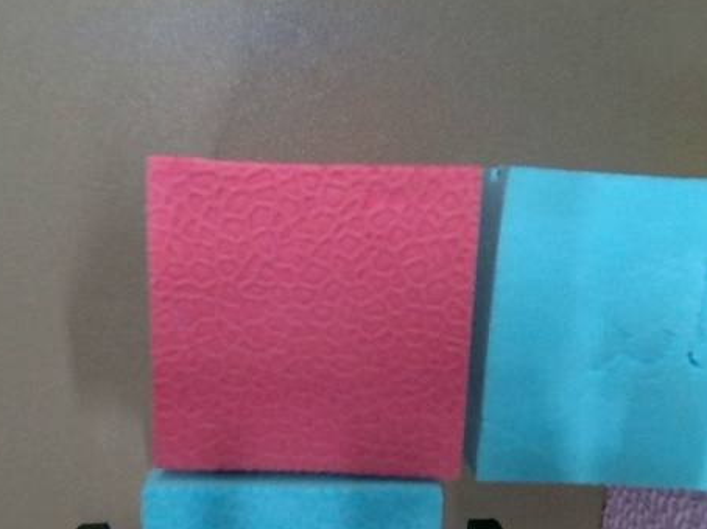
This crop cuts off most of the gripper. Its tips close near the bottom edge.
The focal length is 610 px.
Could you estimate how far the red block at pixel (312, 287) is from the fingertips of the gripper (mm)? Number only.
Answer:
85
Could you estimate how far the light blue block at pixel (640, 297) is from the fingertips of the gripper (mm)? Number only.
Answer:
106
